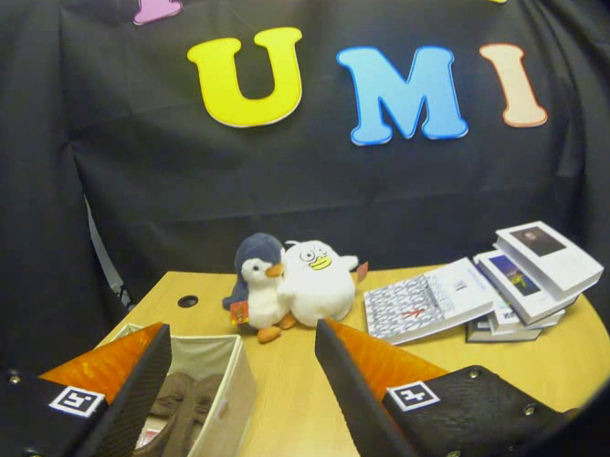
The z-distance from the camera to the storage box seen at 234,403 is 32 centimeters.
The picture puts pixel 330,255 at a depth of 61 centimeters.
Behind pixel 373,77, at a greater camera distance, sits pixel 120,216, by 18 centimeters.
